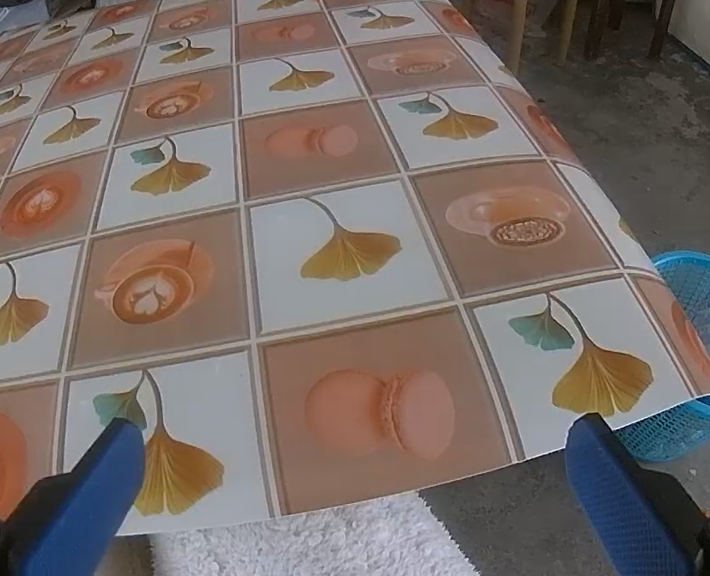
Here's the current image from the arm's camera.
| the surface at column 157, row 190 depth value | 31.6cm |
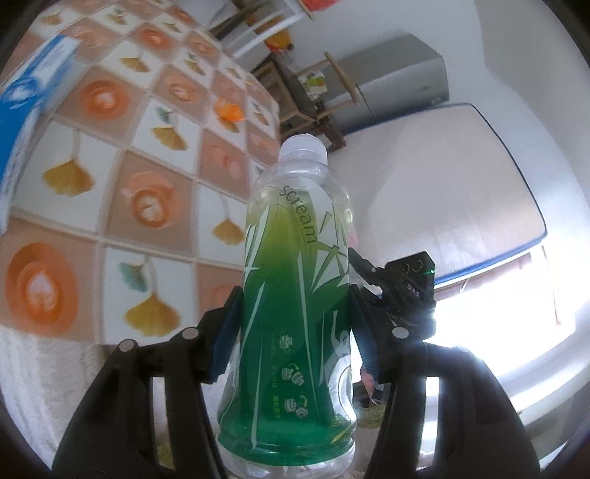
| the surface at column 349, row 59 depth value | 174.3cm |
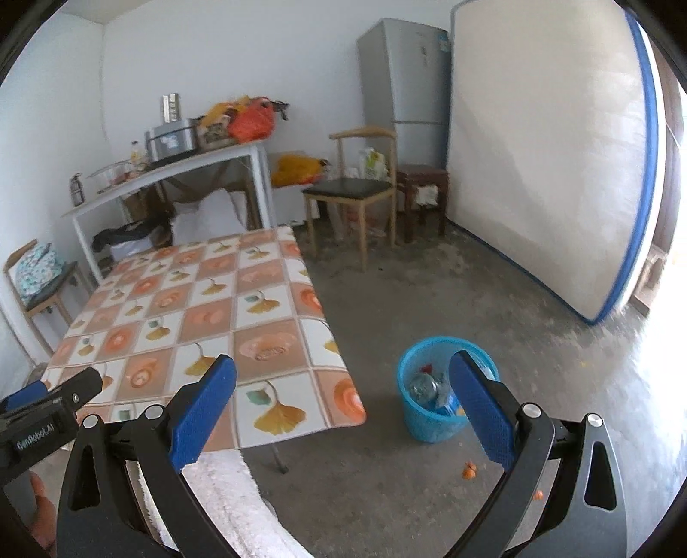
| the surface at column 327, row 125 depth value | 208.8cm |
